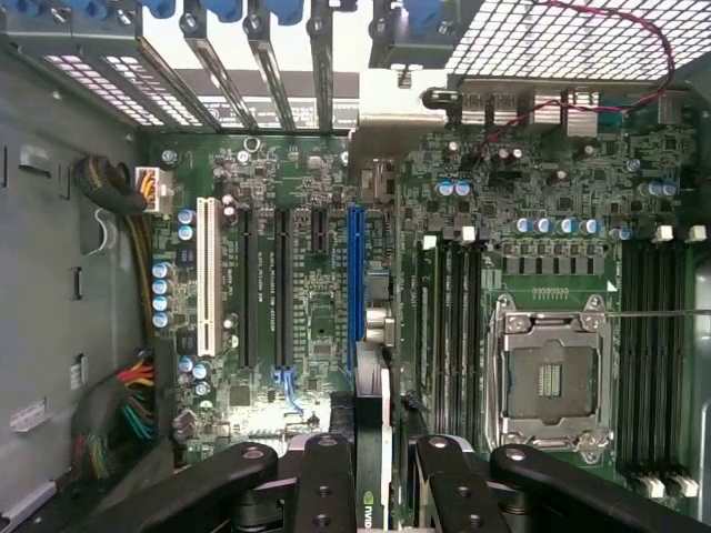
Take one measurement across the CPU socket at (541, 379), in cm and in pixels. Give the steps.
Actual size: about 7.7 cm
Edge pixels: (487, 379), (610, 379)
Size in pixels = 610 - 487 = 123 px
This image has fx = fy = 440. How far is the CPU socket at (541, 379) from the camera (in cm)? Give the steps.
Depth = focal length * actual size / size in pixels = 440 * 7.7 / 123 = 27.5 cm
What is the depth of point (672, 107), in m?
0.233
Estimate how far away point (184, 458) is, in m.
0.250
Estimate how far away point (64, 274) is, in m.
0.181
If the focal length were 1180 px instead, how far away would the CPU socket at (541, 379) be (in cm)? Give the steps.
Depth = focal length * actual size / size in pixels = 1180 * 7.7 / 123 = 73.9 cm
